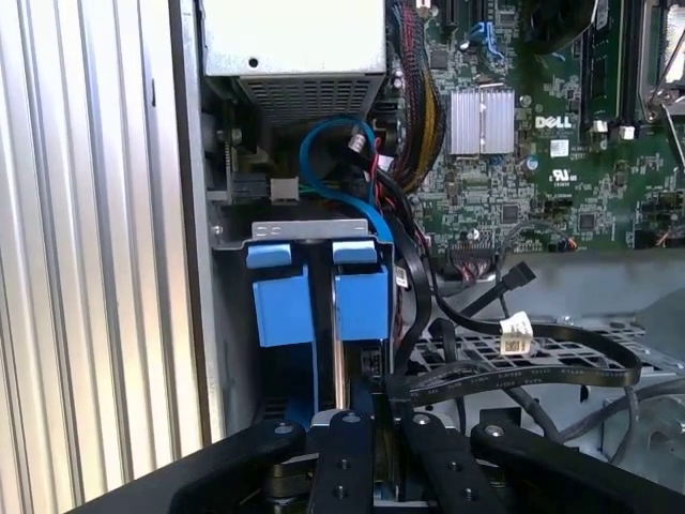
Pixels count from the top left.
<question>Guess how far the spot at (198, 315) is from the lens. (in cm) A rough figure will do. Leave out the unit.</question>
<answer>15</answer>
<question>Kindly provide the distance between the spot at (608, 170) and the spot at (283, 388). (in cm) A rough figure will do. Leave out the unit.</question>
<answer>27</answer>
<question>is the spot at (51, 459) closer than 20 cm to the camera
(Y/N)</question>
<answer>N</answer>
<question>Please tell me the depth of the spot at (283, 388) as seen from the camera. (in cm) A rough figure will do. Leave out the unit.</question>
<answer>27</answer>
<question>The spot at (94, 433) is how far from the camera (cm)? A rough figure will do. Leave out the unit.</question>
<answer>32</answer>
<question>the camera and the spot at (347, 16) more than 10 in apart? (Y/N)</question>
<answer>N</answer>
